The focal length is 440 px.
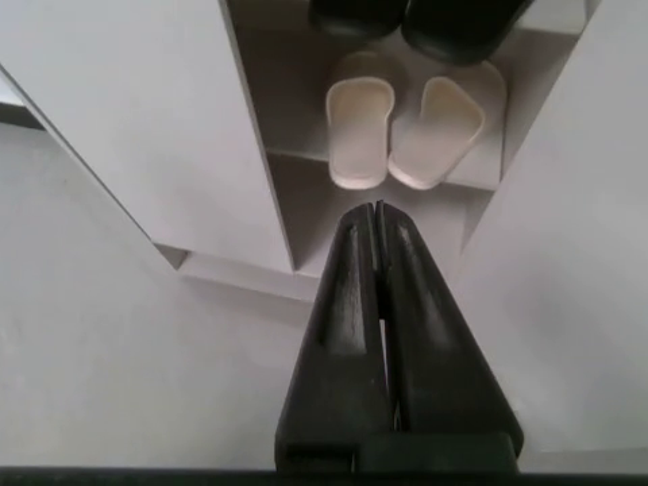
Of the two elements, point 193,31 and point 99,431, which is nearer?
point 193,31

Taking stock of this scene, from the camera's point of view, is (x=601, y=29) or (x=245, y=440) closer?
(x=601, y=29)

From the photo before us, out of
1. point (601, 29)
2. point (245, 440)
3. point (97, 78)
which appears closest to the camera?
point (601, 29)

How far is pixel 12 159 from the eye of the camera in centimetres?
113.4

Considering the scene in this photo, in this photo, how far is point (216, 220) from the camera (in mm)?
678

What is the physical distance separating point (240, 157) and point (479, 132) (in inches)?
12.51

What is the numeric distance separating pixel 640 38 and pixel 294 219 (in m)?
0.62

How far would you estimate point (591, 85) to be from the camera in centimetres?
31.7

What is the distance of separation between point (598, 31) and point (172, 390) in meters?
0.87

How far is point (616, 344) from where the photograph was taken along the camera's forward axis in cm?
37.9

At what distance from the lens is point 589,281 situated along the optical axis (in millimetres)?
388

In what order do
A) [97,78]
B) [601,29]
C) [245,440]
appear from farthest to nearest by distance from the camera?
[245,440]
[97,78]
[601,29]

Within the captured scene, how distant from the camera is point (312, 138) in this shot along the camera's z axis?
619 mm

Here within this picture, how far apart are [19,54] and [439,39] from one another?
39.7 centimetres

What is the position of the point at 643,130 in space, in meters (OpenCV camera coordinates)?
(0.213, -0.075, 0.287)

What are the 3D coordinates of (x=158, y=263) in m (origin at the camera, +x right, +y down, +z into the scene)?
(-0.359, 0.045, 0.995)

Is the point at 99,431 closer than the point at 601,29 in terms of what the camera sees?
No

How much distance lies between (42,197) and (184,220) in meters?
0.59

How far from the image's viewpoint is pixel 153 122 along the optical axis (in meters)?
0.49

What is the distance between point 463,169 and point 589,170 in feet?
0.83

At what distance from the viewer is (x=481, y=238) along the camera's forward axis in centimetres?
56.6

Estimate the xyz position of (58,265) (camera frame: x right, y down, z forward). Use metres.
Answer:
(-0.579, 0.048, 1.007)

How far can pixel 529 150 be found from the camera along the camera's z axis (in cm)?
40.8
